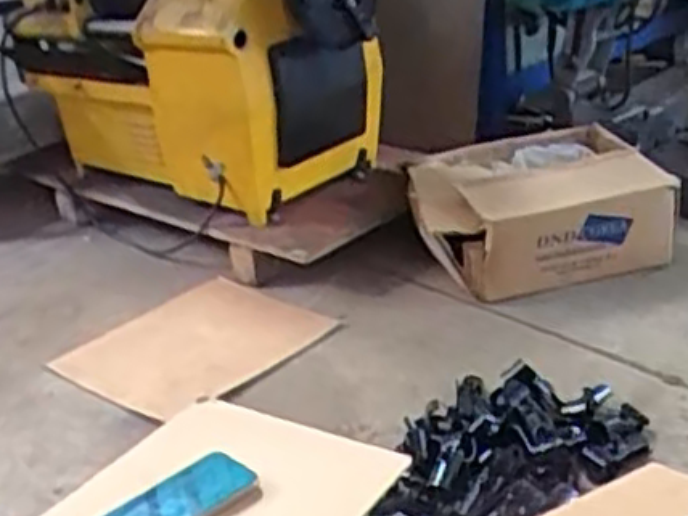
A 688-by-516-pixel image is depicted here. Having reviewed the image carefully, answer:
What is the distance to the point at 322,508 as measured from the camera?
2.938 feet

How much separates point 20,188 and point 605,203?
111.3 centimetres

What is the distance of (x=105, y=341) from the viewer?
57.49 inches

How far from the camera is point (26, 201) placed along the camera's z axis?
193.1 cm

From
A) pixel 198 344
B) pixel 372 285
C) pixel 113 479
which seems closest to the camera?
pixel 113 479

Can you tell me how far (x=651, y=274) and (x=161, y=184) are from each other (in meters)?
0.826

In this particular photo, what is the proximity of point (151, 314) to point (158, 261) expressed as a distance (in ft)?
0.705

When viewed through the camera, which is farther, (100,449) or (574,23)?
(574,23)

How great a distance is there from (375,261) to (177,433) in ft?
1.965

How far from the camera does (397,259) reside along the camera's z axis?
1.532m

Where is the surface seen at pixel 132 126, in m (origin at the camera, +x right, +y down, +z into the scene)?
(-0.352, -0.221, 1.740)

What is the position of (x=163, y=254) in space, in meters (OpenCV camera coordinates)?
(-0.300, -0.005, 1.722)

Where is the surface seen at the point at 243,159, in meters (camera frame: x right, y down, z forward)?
(-0.152, -0.149, 1.563)

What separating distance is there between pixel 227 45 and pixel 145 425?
559 mm

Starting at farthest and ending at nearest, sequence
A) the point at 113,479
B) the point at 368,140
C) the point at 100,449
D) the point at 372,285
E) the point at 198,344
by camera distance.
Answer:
the point at 368,140, the point at 372,285, the point at 198,344, the point at 100,449, the point at 113,479

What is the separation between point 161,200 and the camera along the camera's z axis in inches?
68.45

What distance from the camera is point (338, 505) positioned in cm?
89.7

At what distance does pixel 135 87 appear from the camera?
5.524 feet

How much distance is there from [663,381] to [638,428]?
132 millimetres

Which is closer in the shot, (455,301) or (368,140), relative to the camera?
(455,301)

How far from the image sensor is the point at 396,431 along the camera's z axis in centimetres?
117.0

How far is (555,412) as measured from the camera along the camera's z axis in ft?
3.633

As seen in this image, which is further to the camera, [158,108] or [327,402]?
[158,108]
